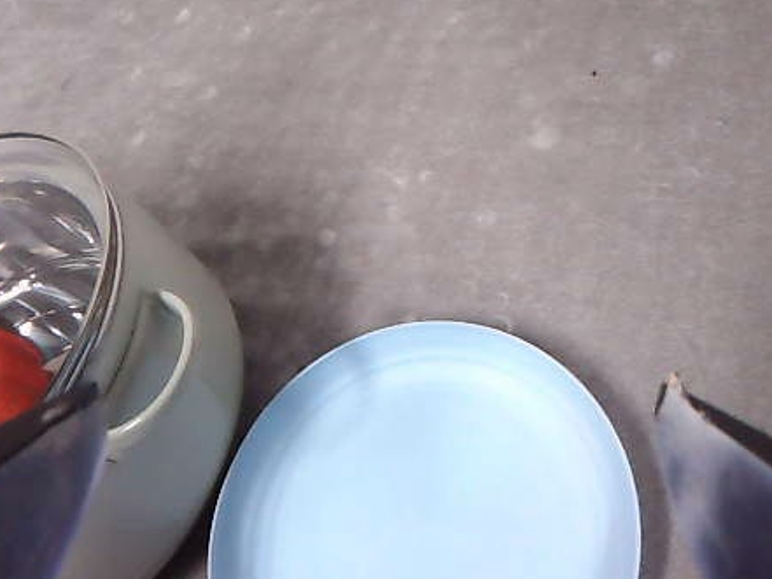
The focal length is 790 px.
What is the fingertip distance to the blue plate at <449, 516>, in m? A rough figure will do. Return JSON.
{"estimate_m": 0.04}
